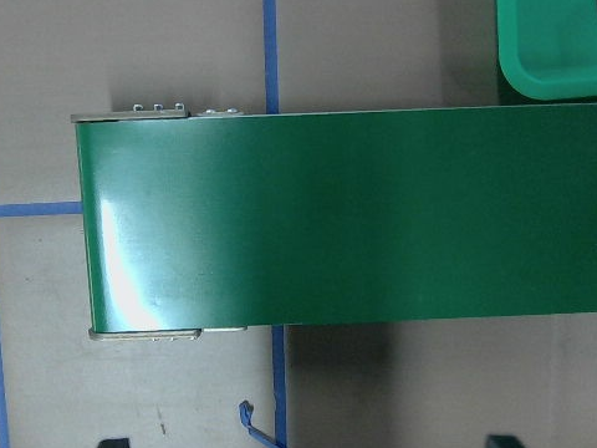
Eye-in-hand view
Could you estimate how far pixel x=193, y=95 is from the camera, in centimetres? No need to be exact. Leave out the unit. 46
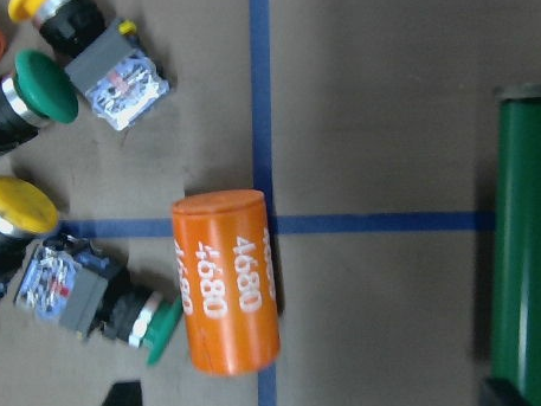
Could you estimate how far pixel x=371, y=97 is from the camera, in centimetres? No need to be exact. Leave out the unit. 28
